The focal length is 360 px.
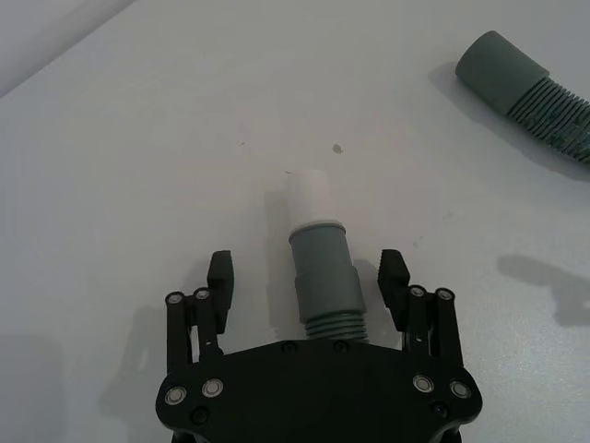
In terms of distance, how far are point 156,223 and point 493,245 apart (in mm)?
154

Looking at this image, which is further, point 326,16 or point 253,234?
point 326,16

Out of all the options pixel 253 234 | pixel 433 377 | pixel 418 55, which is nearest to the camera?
pixel 433 377

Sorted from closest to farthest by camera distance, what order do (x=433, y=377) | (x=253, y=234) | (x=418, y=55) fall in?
(x=433, y=377), (x=253, y=234), (x=418, y=55)

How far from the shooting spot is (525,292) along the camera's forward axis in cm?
16.1

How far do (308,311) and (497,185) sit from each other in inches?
4.80

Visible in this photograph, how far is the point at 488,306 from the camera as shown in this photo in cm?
15.5

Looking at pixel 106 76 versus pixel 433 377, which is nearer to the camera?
pixel 433 377

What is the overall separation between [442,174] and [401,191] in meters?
0.025

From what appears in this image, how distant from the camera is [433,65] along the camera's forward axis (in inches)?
8.41

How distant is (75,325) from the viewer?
14.2cm

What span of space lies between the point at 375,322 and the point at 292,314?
0.035 m

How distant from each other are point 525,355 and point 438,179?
0.086m

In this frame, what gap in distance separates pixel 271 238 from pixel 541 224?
0.437ft

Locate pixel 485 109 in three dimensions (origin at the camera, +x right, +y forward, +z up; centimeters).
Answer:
(10.8, 20.4, 6.4)

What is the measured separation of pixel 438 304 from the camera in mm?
135

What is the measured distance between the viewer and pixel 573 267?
0.170 metres

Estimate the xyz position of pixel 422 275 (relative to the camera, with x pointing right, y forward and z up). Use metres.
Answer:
(0.056, 0.158, -0.023)

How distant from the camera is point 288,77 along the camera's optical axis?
194 mm

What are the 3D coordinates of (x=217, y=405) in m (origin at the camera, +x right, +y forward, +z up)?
(-0.019, 0.090, -0.046)

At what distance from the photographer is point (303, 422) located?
0.276 ft

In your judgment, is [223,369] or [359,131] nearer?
[223,369]

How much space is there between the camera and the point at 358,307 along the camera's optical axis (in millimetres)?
142
